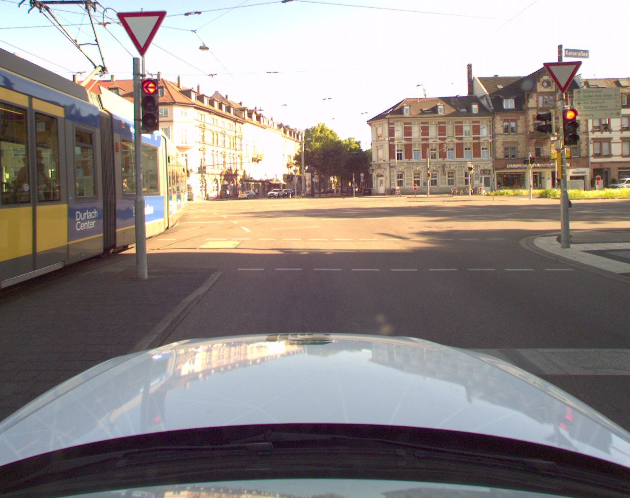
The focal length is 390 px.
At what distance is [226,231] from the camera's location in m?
12.7

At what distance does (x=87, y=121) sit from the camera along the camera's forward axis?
6301mm

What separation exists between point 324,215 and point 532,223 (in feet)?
27.4

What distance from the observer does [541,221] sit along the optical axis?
15.3 m

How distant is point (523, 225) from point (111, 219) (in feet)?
42.9

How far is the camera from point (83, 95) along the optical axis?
261 inches

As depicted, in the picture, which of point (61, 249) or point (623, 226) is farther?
point (623, 226)

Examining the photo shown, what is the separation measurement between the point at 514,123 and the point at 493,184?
37.4 ft

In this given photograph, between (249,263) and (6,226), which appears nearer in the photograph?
(6,226)

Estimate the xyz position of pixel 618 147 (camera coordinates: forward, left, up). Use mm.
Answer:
(57823, -43717, 14689)

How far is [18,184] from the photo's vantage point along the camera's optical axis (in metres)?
5.20

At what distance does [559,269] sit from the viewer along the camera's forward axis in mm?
7388

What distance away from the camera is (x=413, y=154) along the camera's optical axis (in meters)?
56.9

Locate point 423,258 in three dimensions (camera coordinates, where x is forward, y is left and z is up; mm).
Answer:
(8253, -2181, -140)

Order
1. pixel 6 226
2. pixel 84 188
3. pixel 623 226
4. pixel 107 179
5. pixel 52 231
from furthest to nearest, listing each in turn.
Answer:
pixel 623 226
pixel 107 179
pixel 84 188
pixel 52 231
pixel 6 226

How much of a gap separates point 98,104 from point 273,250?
4.69 m

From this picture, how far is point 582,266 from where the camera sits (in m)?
7.62

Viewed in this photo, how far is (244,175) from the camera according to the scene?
74198 millimetres

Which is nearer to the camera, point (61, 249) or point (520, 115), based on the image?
point (61, 249)

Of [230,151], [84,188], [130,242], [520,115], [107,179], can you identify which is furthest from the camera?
[230,151]

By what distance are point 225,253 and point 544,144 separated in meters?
61.4

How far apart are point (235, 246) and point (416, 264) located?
420 centimetres

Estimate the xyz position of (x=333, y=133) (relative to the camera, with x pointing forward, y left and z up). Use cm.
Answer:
(6832, -329, 2048)
